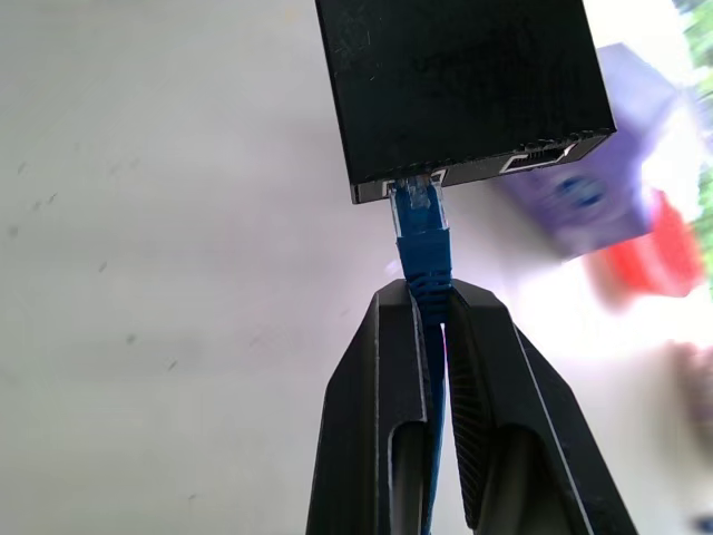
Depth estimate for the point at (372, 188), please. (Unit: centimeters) 9.1 cm
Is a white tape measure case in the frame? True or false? false
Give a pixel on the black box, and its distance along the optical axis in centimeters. (462, 85), 8.6 cm
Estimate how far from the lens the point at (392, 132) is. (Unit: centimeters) 8.7 cm
